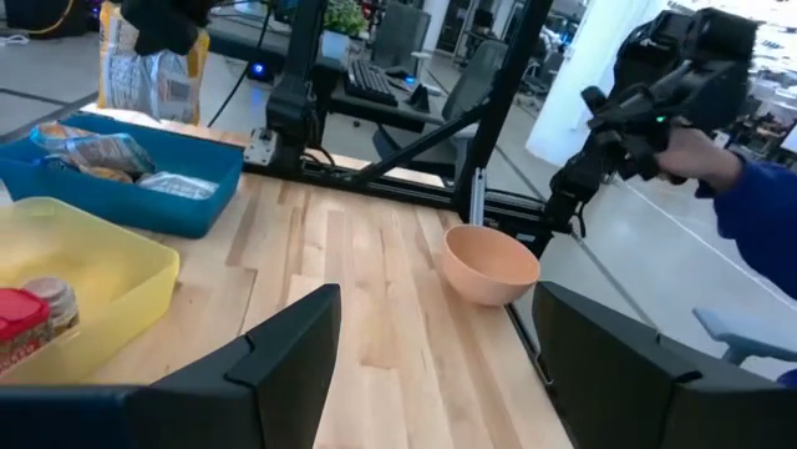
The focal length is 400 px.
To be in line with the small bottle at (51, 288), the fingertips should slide 12.5 inches left.
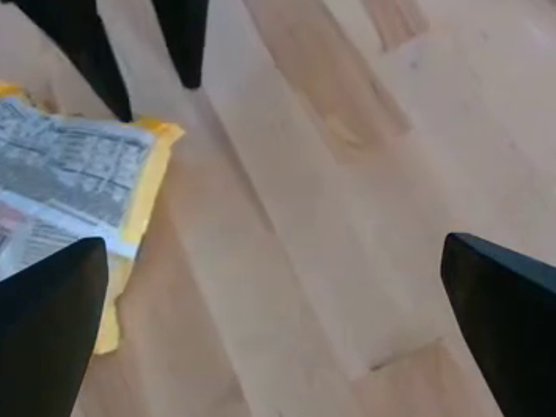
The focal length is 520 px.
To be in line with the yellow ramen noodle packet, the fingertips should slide 4.3 inches left.
